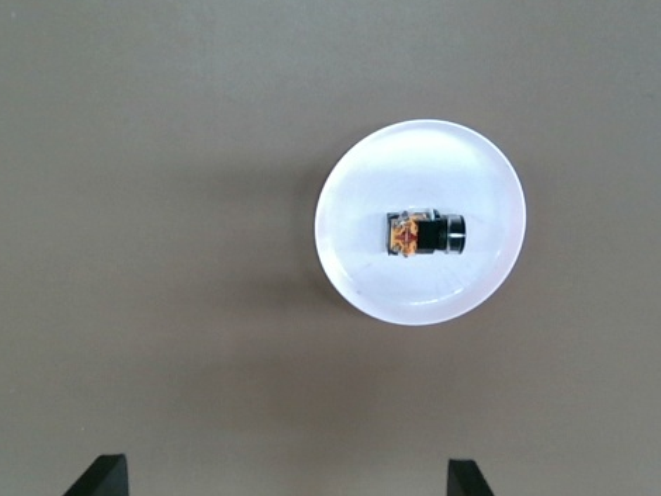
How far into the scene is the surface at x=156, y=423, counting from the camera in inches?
22 inches
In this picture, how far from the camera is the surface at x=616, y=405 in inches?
22 inches
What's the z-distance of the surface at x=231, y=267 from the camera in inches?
20 inches
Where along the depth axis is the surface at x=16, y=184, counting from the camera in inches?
19 inches
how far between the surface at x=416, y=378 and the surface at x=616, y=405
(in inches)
8 inches
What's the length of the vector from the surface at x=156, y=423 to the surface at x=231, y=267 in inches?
7 inches
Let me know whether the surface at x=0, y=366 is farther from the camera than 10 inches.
yes
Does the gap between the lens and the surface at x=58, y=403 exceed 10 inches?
yes
